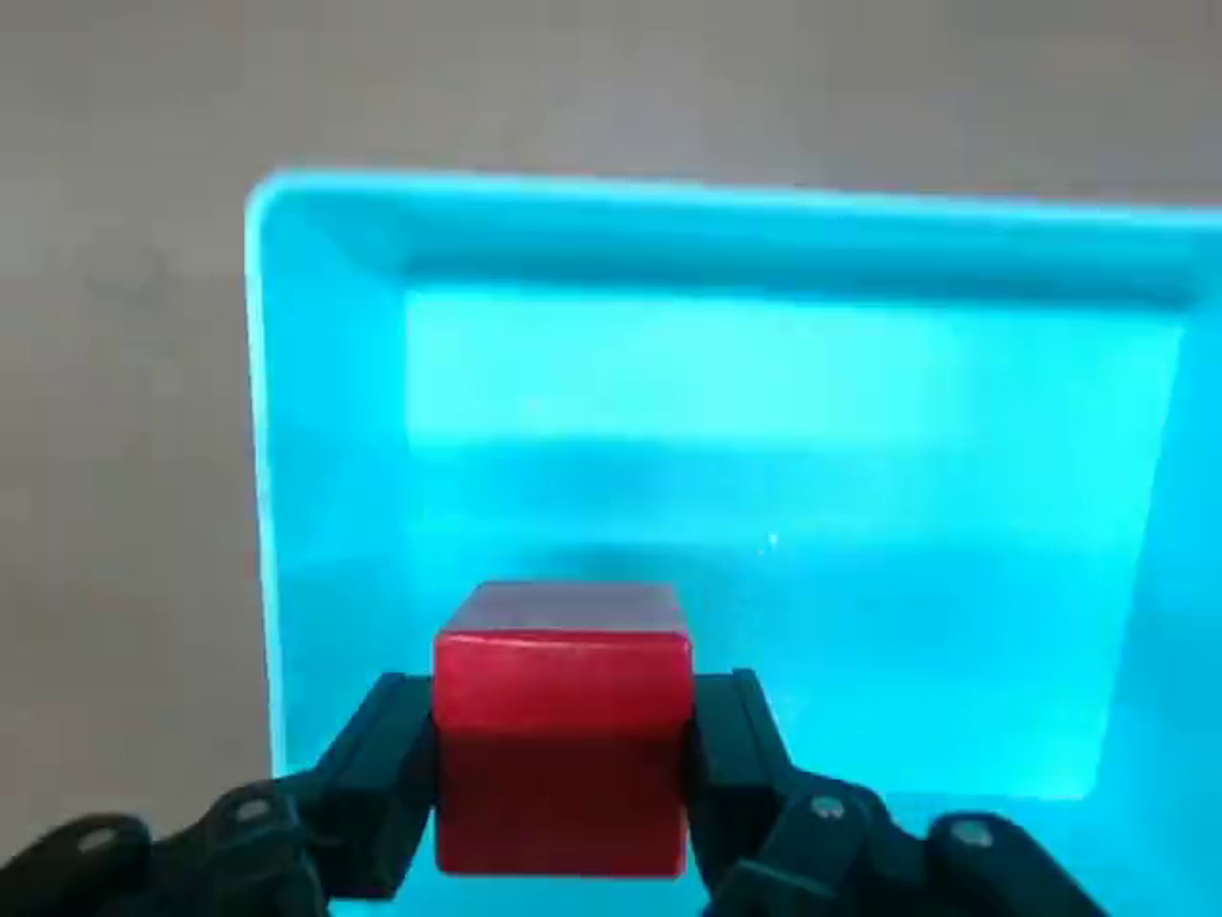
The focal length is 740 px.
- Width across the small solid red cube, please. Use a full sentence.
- The breadth of the small solid red cube is about 0.04 m.
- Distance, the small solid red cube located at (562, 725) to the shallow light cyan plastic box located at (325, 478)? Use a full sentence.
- The distance from the small solid red cube to the shallow light cyan plastic box is 0.14 m.
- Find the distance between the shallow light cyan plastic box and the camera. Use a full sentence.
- The camera is separated from the shallow light cyan plastic box by 0.23 m.
